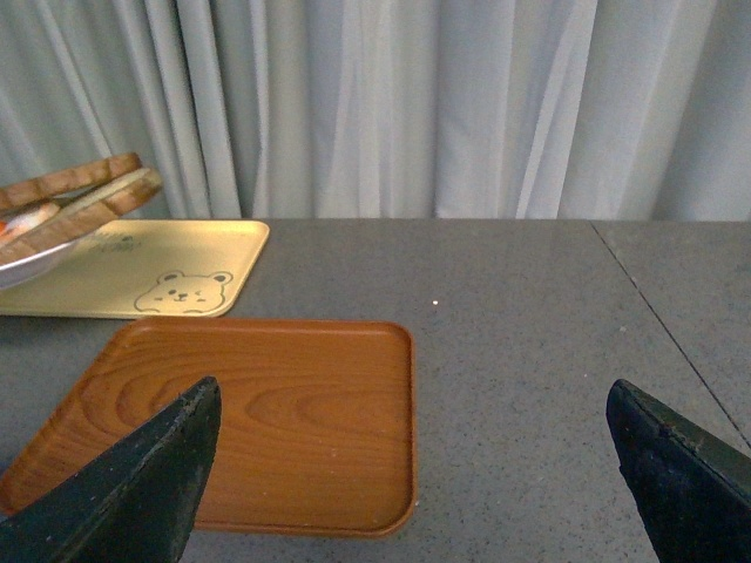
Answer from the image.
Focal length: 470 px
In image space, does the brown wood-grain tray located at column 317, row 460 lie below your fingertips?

Yep

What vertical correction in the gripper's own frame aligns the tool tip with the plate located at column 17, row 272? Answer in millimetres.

Down 108mm

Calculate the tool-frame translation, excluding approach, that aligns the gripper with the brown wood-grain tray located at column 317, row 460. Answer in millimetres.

Left 54mm / down 226mm

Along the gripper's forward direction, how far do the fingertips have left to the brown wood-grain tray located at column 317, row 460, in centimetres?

16.8cm

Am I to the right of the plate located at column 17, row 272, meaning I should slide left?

Yep

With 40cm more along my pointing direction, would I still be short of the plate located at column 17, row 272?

Nope

